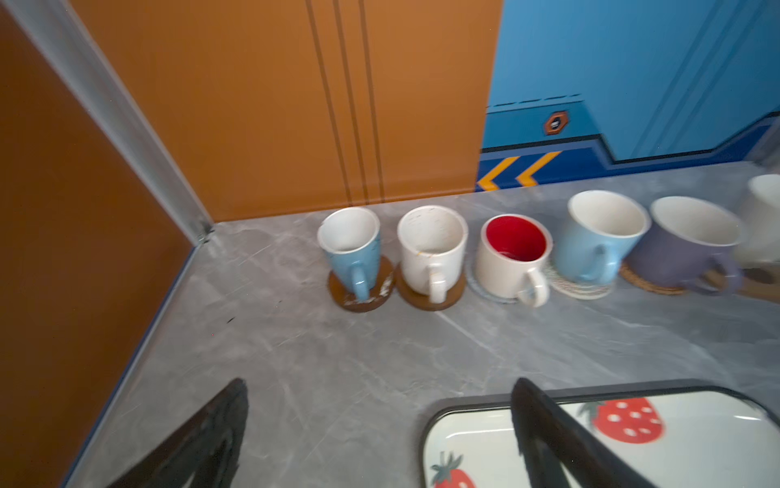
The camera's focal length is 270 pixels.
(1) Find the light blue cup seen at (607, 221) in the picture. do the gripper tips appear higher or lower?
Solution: Lower.
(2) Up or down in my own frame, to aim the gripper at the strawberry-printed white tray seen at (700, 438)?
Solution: down
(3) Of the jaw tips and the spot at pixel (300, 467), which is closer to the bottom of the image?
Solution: The spot at pixel (300, 467).
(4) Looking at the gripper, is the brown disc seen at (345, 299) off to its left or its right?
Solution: left
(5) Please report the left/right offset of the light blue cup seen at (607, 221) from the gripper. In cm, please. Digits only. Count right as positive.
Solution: 31.9
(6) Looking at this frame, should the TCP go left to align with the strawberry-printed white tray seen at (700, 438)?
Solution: No.
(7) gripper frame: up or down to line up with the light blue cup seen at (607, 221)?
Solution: down
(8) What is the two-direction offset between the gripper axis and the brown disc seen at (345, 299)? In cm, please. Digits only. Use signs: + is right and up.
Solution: [-4.9, -17.5]
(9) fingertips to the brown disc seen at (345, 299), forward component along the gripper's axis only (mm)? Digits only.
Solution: 273
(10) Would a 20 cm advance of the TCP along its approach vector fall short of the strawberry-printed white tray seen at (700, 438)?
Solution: No.
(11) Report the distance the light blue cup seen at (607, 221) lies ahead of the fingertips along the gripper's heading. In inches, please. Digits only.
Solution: 11.1
